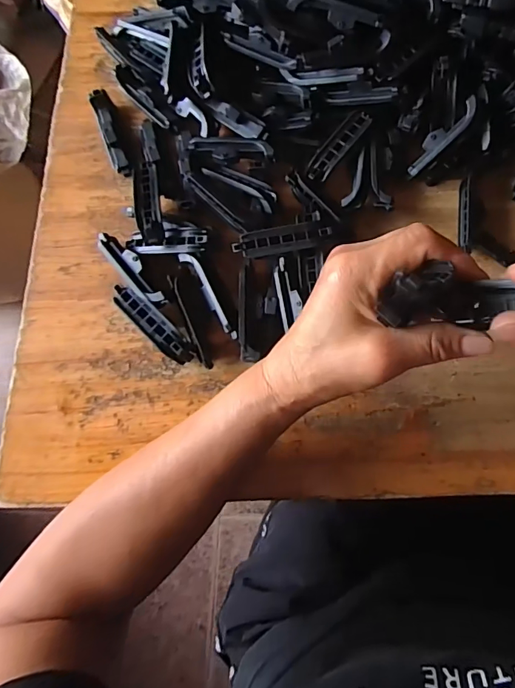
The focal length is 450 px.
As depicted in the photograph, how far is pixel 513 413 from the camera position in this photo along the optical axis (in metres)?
0.297

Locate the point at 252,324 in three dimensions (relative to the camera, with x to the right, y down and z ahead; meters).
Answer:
(0.000, -0.017, 0.317)

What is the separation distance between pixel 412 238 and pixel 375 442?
16.3 centimetres

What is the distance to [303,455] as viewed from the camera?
317 mm

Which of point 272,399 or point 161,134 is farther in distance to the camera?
point 161,134

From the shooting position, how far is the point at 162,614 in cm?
102.7

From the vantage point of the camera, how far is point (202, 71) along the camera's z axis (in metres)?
0.322

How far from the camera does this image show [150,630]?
3.336ft

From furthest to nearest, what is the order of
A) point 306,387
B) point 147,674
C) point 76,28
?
point 147,674, point 76,28, point 306,387

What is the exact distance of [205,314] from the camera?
0.336 metres

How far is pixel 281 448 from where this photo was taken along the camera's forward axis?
31.8 cm

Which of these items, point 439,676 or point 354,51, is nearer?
point 439,676

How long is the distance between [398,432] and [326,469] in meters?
0.055

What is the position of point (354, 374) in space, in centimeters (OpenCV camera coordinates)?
(4.8, 1.3, 21.1)

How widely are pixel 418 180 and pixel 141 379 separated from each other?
0.840ft

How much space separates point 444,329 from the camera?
0.203 m

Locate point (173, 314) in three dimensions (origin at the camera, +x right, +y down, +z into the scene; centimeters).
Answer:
(-5.6, -2.5, 33.3)

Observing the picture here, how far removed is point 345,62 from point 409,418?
0.260 metres

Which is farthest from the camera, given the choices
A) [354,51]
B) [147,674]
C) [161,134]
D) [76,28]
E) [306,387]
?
[147,674]

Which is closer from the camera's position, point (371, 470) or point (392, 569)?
point (371, 470)

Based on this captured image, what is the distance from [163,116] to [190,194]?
0.236ft

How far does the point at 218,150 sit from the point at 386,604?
1.216ft

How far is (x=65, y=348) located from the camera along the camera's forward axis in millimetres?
353
